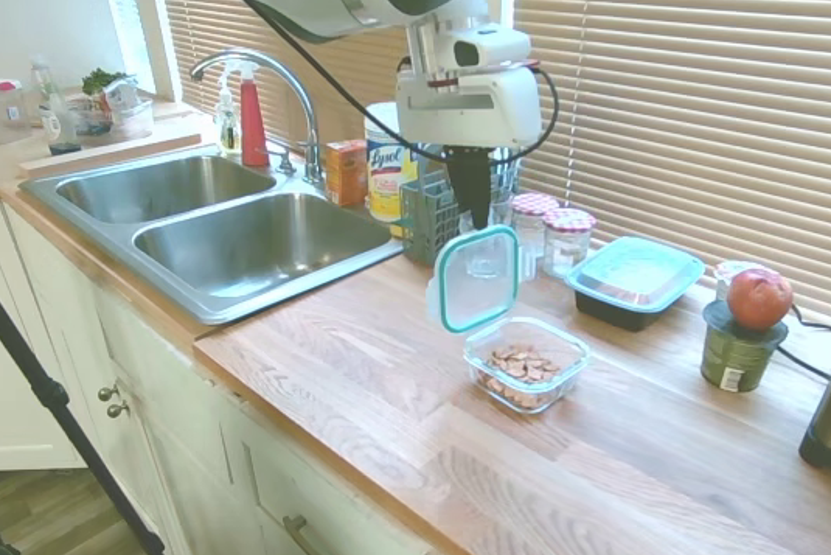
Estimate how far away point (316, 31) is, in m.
0.575
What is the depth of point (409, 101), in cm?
69.2
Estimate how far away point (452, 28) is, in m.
0.577
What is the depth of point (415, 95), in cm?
68.0
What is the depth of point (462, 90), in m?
0.617
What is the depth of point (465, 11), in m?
0.575
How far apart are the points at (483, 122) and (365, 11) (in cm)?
15.4
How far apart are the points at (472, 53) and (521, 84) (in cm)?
5.3
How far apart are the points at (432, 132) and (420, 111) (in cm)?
2.9
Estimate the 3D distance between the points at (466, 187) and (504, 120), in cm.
11.2
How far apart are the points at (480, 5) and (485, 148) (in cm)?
13.8
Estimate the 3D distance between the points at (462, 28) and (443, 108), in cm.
8.9
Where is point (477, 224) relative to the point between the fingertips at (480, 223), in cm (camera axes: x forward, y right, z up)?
-1.3, -0.4, -0.3
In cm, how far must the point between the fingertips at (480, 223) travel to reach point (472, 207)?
2.6
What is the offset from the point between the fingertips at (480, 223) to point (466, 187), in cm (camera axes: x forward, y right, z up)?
-2.4, -1.7, 3.7
